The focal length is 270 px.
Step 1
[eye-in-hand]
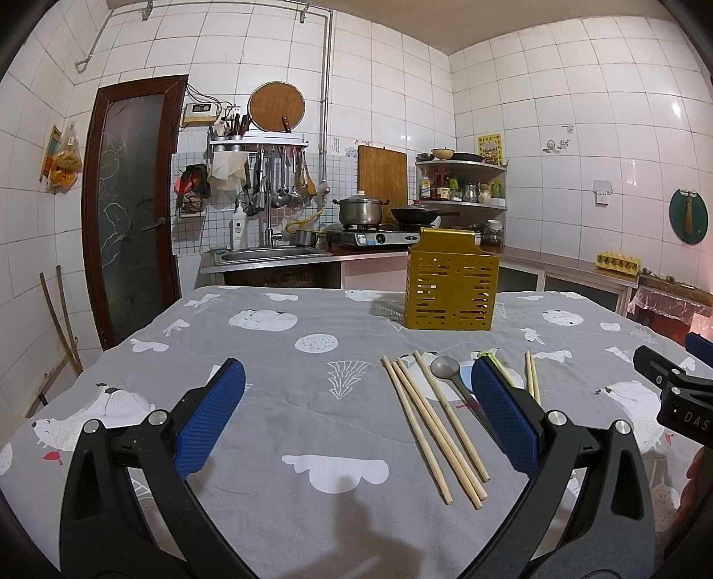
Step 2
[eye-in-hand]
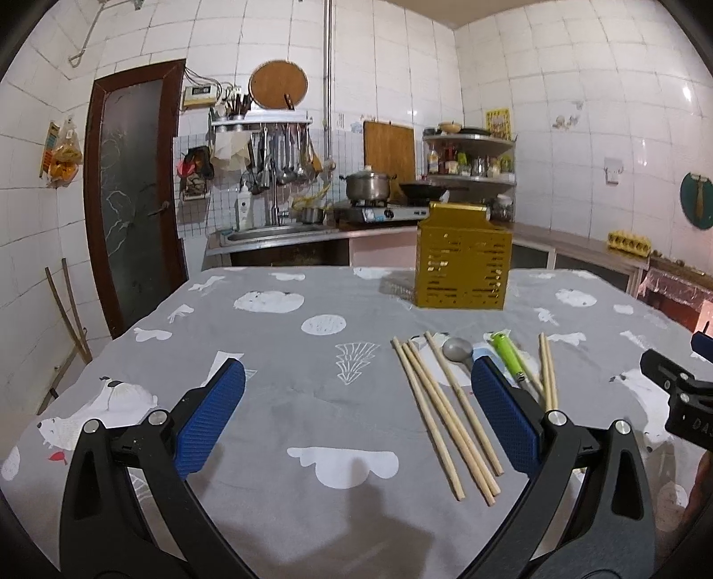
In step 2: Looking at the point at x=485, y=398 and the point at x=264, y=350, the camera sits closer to the point at x=485, y=398.
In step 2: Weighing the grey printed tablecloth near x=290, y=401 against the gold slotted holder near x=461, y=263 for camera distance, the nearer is the grey printed tablecloth.
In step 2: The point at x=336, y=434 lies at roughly 19.7 centimetres from the camera.
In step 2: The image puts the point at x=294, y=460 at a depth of 16.9 centimetres.
